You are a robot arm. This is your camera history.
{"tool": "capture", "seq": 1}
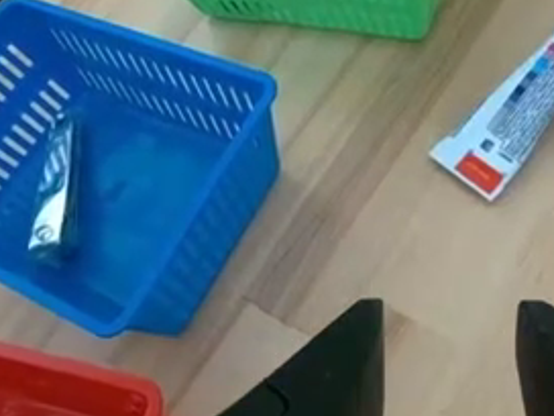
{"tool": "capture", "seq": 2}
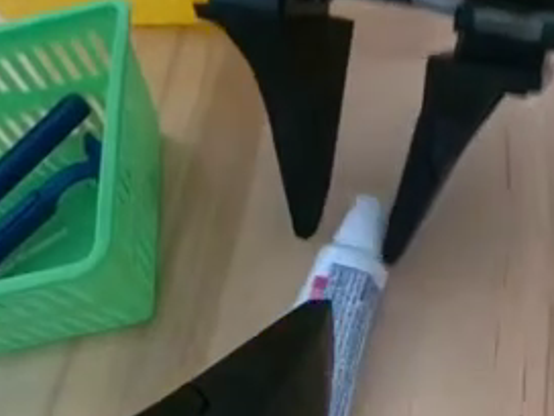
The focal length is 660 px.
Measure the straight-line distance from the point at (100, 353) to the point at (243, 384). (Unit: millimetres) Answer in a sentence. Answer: The distance separating the point at (100, 353) and the point at (243, 384) is roughly 171 millimeters.
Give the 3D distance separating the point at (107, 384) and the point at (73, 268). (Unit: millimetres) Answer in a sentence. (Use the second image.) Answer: The estimated distance from the point at (73, 268) to the point at (107, 384) is 60 millimeters.
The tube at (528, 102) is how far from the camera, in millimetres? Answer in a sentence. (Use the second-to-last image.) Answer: The tube at (528, 102) lies at roughly 266 millimeters from the camera.
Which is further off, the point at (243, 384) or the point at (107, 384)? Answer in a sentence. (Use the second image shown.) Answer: Of the point at (243, 384) and the point at (107, 384), the one sitting further away is the point at (107, 384).
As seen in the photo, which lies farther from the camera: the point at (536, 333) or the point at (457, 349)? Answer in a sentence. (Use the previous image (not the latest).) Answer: Depth comparison of the point at (536, 333) and the point at (457, 349): the farther is the point at (457, 349).
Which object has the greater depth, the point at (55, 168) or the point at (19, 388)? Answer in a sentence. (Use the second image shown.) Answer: Of the point at (55, 168) and the point at (19, 388), the more remote from the camera is the point at (55, 168).
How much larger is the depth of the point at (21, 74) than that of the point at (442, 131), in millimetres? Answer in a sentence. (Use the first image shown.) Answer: The camera's distance to the point at (21, 74) is greater than its distance to the point at (442, 131) by 52 millimeters.
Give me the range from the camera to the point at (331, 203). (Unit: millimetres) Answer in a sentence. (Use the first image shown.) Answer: The point at (331, 203) has a depth from the camera of 291 millimeters.
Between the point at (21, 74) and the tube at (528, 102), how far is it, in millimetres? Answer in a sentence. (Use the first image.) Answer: The Euclidean distance from the tube at (528, 102) to the point at (21, 74) measures 238 millimeters.
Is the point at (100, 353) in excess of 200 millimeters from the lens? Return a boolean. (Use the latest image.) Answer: True
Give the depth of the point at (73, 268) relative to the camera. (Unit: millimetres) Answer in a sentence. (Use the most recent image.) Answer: As far as I can tell, the point at (73, 268) is 187 millimeters from the camera.
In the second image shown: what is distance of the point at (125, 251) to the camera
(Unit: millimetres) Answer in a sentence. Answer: The distance from the camera to the point at (125, 251) is 210 millimeters.
